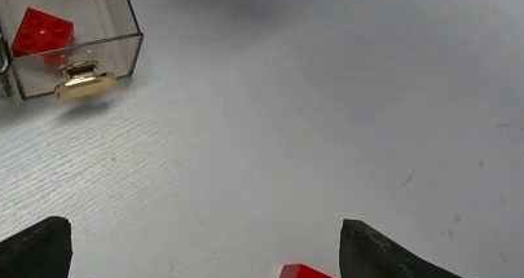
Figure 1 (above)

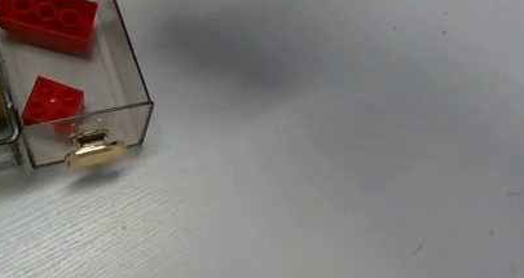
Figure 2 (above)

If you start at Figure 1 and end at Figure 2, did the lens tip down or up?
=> up
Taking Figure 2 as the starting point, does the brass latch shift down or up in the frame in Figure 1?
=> up
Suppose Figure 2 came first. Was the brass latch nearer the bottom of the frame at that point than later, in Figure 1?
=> yes
